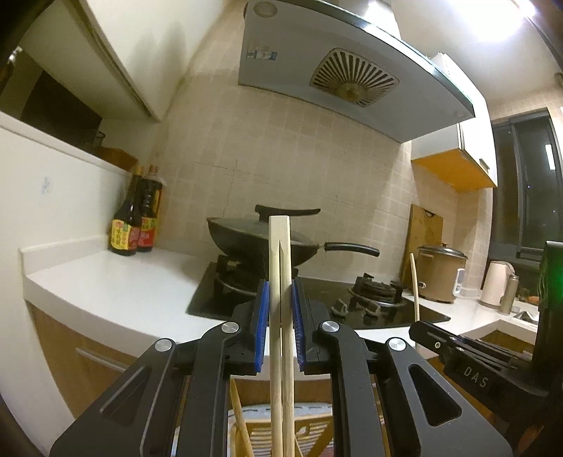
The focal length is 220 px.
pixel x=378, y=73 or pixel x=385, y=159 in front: Pixel x=378, y=73.
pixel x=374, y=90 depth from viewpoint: 0.67m.
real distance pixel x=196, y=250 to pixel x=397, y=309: 0.74m.
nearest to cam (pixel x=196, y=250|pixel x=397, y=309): Pixel x=397, y=309.
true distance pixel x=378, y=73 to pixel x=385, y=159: 0.48m.
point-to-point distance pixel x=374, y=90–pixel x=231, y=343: 0.94m.
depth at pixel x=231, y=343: 0.07m.
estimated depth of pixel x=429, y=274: 0.78m.
